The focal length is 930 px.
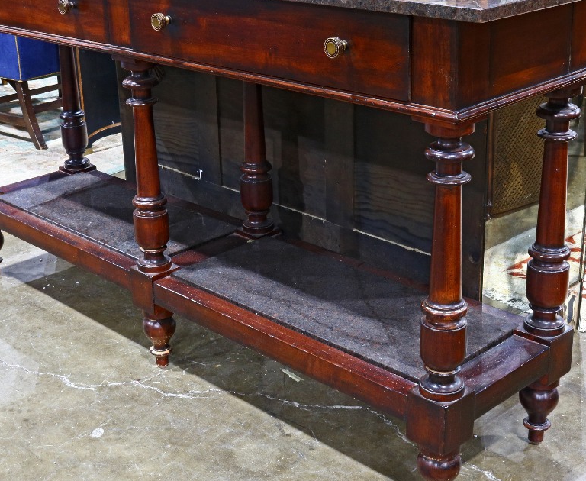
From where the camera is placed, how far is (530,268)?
2.18 meters

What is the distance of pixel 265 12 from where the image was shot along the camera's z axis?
6.27 ft

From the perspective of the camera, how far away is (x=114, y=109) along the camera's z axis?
4.53 metres

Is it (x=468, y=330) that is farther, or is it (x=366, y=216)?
(x=366, y=216)

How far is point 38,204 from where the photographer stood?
308 centimetres

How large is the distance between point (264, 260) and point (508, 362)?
0.80 metres

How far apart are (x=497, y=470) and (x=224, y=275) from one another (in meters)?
0.87

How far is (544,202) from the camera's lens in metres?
2.10

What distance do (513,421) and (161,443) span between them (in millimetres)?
879

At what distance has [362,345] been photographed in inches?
82.4

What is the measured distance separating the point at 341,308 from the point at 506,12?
918 mm

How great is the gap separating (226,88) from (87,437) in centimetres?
129

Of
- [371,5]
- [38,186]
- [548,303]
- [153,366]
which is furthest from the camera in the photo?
[38,186]

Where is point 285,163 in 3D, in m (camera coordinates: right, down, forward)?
(-0.02, -0.24, 2.94)

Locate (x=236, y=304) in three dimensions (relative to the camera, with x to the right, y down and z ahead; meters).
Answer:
(-0.14, 0.16, 2.35)

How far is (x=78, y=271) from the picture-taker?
10.7 feet

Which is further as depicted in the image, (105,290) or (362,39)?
(105,290)

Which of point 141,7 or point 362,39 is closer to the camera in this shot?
point 362,39

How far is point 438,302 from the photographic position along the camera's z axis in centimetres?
184

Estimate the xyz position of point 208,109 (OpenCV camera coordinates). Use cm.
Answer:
(-29, -45, 317)

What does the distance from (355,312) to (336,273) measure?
9.5 inches

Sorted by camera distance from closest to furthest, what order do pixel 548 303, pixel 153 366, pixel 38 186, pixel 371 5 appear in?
1. pixel 371 5
2. pixel 548 303
3. pixel 153 366
4. pixel 38 186

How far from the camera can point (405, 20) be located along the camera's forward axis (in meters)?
1.66
